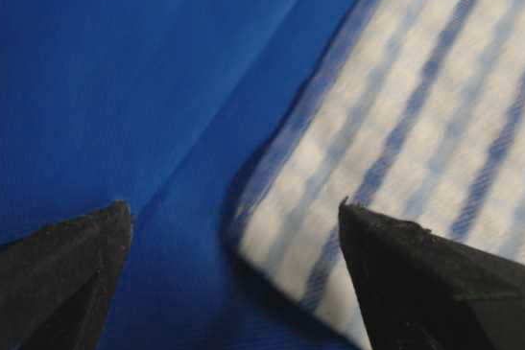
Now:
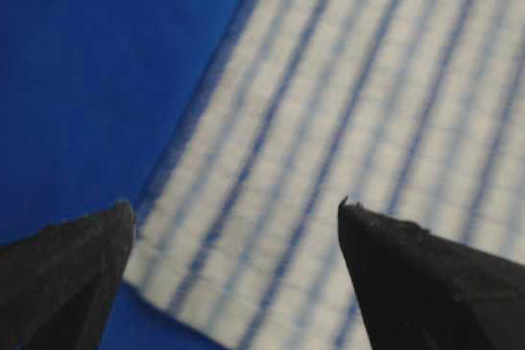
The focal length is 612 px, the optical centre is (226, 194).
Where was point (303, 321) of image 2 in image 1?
hidden
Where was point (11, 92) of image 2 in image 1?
out of view
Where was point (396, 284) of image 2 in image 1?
on the gripper
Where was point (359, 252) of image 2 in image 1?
on the gripper
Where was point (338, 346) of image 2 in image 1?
hidden
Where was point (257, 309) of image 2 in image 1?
hidden
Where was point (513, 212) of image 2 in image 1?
out of view
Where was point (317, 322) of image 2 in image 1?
hidden
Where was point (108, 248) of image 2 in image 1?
on the gripper
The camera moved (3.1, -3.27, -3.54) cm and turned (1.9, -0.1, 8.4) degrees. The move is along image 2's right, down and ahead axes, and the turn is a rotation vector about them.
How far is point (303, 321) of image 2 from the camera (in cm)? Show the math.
Same point in image 1: hidden, so can't triangulate
Depth by eye ≈ 21.3 cm
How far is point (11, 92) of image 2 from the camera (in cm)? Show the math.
Same point in image 1: out of view, so can't triangulate
Depth by eye ≈ 22.9 cm
